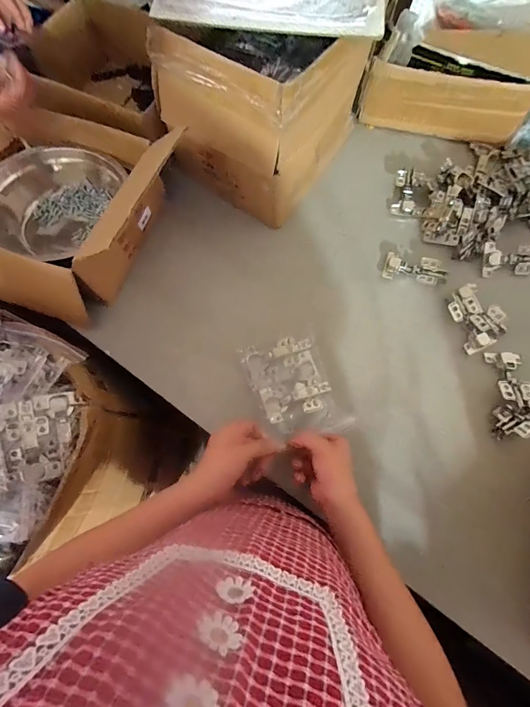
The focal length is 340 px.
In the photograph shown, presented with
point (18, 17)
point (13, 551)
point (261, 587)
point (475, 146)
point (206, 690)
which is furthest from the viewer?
point (475, 146)

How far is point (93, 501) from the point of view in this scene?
51.2cm

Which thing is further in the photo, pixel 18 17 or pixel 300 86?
pixel 18 17

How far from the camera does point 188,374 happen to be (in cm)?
56.9

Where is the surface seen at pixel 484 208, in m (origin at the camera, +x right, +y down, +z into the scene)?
(0.380, -0.251, 0.587)

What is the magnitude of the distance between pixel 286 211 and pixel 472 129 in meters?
0.42

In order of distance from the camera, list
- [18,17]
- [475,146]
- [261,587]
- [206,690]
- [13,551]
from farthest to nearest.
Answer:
[475,146], [18,17], [13,551], [261,587], [206,690]

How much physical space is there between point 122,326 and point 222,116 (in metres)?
0.37

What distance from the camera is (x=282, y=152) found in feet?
1.68

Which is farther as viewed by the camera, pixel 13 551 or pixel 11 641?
pixel 13 551

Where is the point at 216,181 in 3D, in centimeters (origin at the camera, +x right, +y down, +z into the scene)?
(-8.8, -31.4, 61.7)

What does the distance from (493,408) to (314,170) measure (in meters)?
0.52

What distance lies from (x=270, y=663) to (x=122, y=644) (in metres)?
0.09

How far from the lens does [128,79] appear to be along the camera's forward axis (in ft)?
2.53

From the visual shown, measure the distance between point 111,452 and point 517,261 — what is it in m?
0.76

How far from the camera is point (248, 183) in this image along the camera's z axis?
22.91 inches

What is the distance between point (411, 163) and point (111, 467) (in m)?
0.81

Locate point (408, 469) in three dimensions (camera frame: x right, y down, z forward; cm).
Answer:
(21.3, 17.3, 50.3)

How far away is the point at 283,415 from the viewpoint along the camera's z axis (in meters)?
0.50

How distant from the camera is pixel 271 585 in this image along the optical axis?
0.26m

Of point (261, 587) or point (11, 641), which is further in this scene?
point (261, 587)

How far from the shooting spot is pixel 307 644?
219 millimetres

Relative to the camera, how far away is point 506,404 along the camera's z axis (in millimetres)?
529
